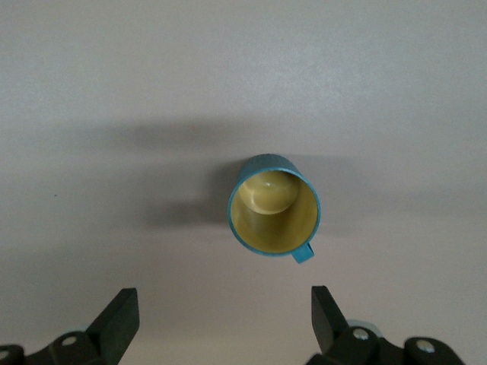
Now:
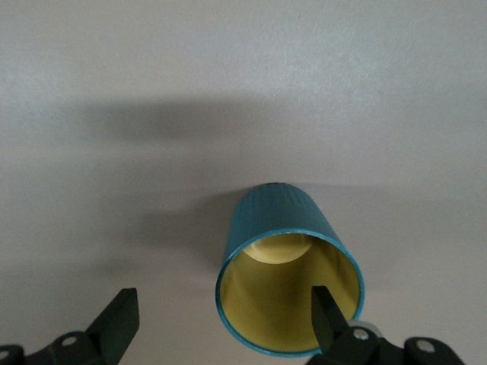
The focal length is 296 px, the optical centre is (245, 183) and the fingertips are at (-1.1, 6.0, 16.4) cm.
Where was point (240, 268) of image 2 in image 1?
[243, 213]
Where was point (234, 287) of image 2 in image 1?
[241, 219]
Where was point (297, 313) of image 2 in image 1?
[284, 237]
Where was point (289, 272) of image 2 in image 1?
[277, 217]
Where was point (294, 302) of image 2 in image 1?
[282, 232]
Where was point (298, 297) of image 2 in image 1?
[285, 229]
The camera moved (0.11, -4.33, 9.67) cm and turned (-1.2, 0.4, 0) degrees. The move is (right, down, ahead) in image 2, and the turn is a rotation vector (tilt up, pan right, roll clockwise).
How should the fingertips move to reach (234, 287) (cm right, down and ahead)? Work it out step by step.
Match in image 1: (241, 219)
Lens distortion: small
Without the rotation = (241, 219) rotated by (1.2, -0.4, 0) degrees = (239, 213)
Parallax in y = 213 - 287 = -74 px
Pixels from centre = 213 - 183 = 30 px
Depth = (focal length * move down - pixels from centre * move ahead) / parallax = (296 * (-4.33) - 30 * 9.67) / (-74) = (-1281.68 - 290.1) / (-74) = -1571.78 / (-74) = 21.2 cm
Right of the camera = (x - centre x) * depth / focal length = (234 - 245) * 21.2 / 296 = -0.8 cm
Down from the camera = (y - centre y) * depth / focal length = (287 - 183) * 21.2 / 296 = 7.4 cm
Offset = (right, down, depth) - fingertips = (-0.8, 7.4, 21.2) - (-1.1, 6.0, 16.4) = (0.3, 1.4, 4.8) cm
If I closed now, would that point be between the fingertips? no
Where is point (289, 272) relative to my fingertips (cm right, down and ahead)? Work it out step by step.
Match in image 1: (277, 217)
Lens distortion: small
Without the rotation = (277, 217) rotated by (1.2, -0.4, 0) degrees = (275, 211)
Parallax in y = 211 - 272 = -61 px
Pixels from centre = 211 - 183 = 28 px
Depth = (focal length * move down - pixels from centre * move ahead) / parallax = (296 * (-4.33) - 28 * 9.67) / (-61) = (-1281.68 - 270.76) / (-61) = -1552.44 / (-61) = 25.4 cm
Right of the camera = (x - centre x) * depth / focal length = (289 - 245) * 25.4 / 296 = 3.8 cm
Down from the camera = (y - centre y) * depth / focal length = (272 - 183) * 25.4 / 296 = 7.6 cm
Offset = (right, down, depth) - fingertips = (3.8, 7.6, 25.4) - (-1.1, 6.0, 16.4) = (4.9, 1.6, 9.0) cm
If I closed now, would that point be between the fingertips? no
